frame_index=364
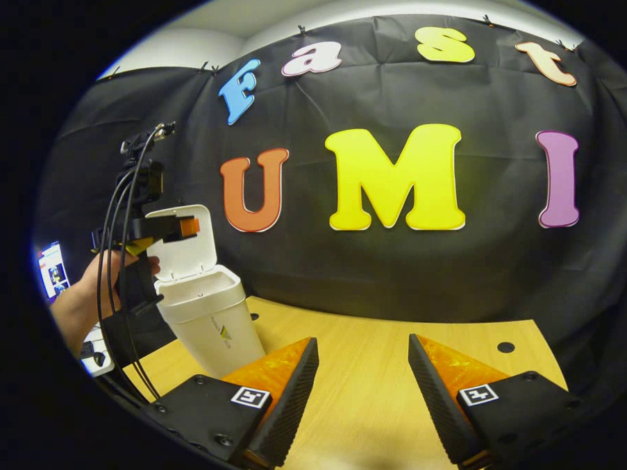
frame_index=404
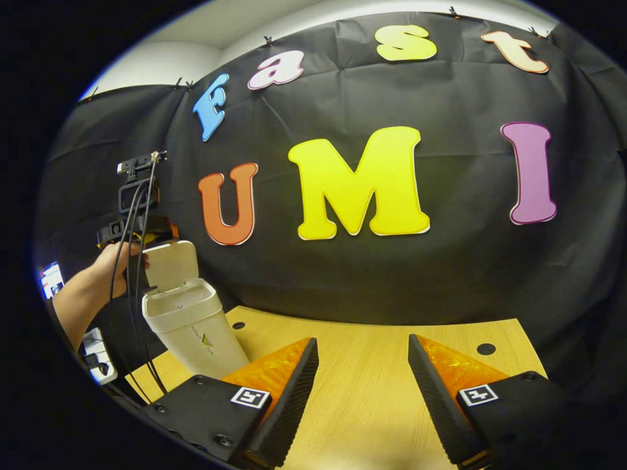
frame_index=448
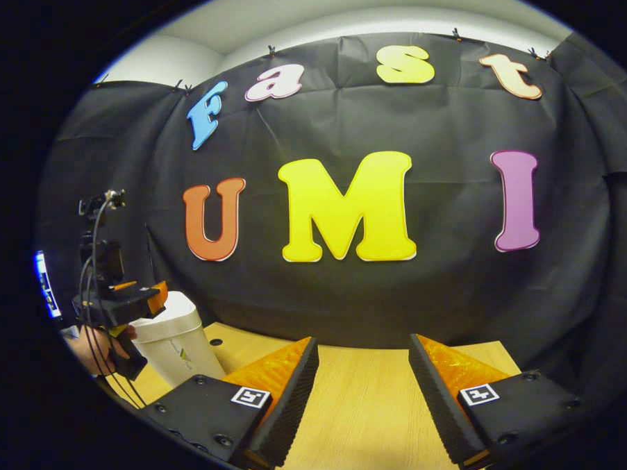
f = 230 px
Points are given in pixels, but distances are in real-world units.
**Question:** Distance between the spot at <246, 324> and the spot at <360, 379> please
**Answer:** 458 millimeters

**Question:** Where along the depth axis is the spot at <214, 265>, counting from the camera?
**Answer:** 713 millimeters

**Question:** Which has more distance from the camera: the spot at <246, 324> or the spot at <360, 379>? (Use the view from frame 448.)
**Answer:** the spot at <246, 324>

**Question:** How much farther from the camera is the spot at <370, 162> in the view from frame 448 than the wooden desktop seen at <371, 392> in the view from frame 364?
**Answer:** 151 millimeters

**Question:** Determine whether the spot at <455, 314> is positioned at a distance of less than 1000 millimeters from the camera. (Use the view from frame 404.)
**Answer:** yes

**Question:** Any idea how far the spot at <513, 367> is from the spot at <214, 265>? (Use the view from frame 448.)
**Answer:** 1011 millimeters

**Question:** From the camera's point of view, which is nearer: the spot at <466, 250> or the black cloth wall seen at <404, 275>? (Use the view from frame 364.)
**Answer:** the spot at <466, 250>

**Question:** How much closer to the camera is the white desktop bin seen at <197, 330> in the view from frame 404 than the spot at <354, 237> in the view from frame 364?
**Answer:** 184 millimeters

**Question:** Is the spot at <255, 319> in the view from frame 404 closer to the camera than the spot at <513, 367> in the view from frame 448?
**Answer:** no

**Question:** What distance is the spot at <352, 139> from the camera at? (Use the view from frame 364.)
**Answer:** 544 millimeters

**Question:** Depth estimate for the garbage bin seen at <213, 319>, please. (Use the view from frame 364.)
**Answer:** 388 millimeters

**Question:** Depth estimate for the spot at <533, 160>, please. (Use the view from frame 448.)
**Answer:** 356 millimeters

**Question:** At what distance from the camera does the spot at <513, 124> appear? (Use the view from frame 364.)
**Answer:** 336 millimeters

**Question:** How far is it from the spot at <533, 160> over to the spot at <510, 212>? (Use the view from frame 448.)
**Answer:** 214 millimeters

